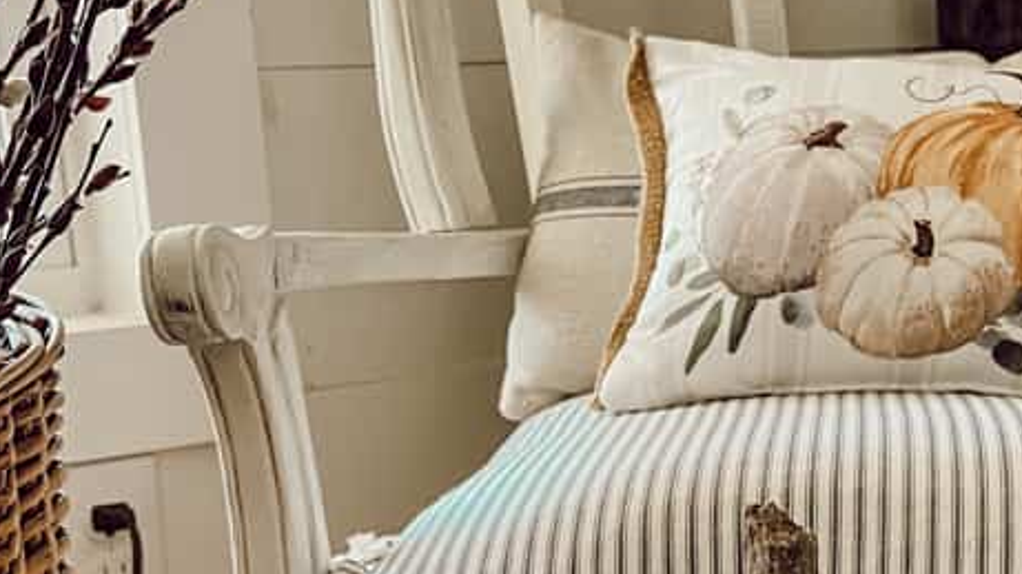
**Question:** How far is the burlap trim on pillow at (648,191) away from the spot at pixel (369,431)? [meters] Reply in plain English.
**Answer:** I'd say 0.45 metres.

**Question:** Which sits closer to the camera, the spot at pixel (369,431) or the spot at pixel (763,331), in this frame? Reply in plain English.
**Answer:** I'd say the spot at pixel (763,331).

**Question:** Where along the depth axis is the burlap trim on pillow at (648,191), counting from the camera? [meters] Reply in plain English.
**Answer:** 1.77 metres from the camera.

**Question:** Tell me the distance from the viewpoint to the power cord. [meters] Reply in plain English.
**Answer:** 1.95 metres from the camera.

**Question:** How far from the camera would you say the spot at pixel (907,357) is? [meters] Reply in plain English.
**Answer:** The depth is 1.65 metres.

